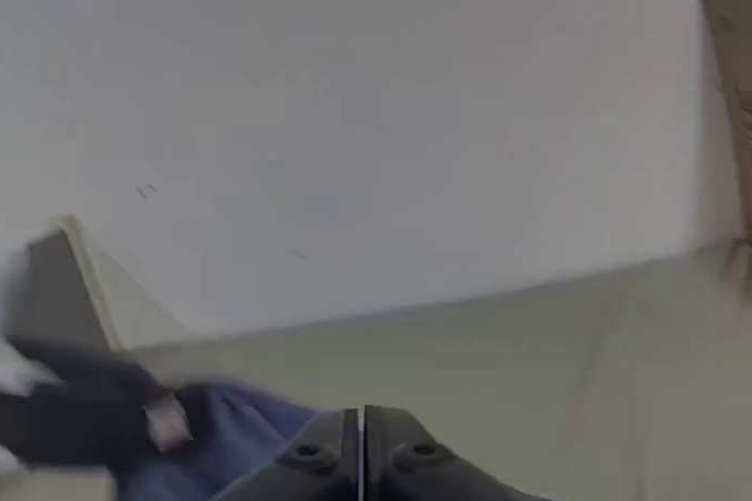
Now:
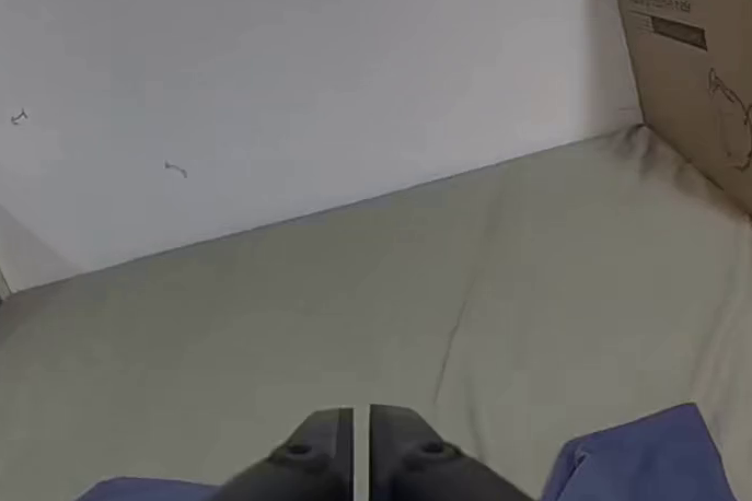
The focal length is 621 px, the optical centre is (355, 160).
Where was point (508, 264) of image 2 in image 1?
[611, 383]
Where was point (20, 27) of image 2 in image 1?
[152, 101]
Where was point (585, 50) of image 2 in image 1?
[695, 166]
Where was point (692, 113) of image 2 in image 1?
out of view
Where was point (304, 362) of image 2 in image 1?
hidden
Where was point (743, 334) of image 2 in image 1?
out of view
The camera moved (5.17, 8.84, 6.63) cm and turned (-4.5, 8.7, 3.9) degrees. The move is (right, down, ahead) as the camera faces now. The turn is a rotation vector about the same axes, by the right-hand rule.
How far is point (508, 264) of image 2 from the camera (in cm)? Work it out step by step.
Match in image 1: (611, 383)
Lens distortion: too large to triangulate
Depth by eye ≈ 76.3 cm
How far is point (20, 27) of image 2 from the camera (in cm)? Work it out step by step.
Match in image 1: (152, 101)
Lens distortion: too large to triangulate
Depth by eye ≈ 120.9 cm
